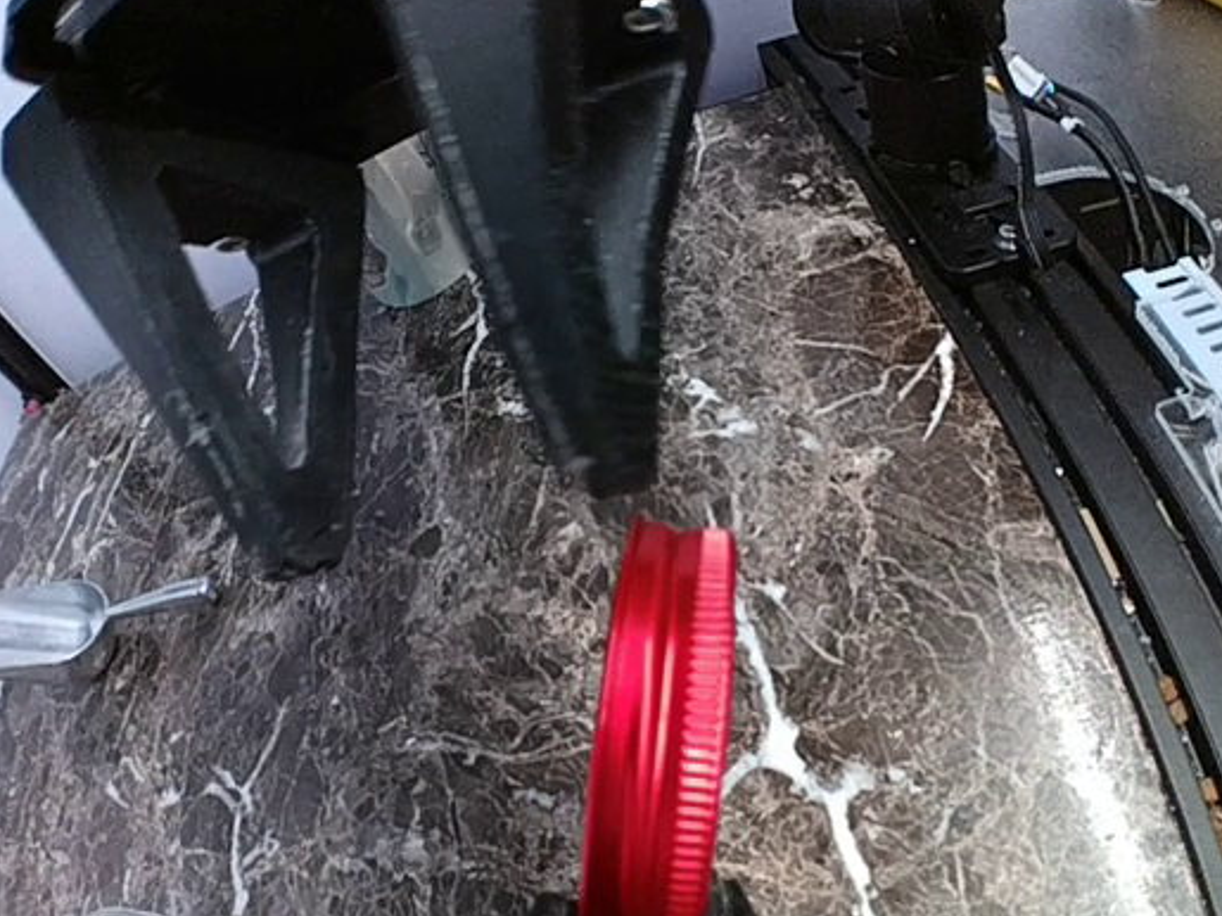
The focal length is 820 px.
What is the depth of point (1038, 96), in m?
0.36
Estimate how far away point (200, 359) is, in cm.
9.6
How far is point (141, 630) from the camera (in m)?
0.38
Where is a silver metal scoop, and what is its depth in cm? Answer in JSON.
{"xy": [27, 632], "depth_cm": 34.0}
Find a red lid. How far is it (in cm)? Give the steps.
Location: (670, 668)
Edges: (594, 741), (723, 757)
Size in pixels = √((723 - 594)² + (757 - 741)²) = 130 px
Real size ≈ 1.3 cm
Distance = focal length · real size / size in pixels = 820 · 1.3 / 130 = 8.2 cm
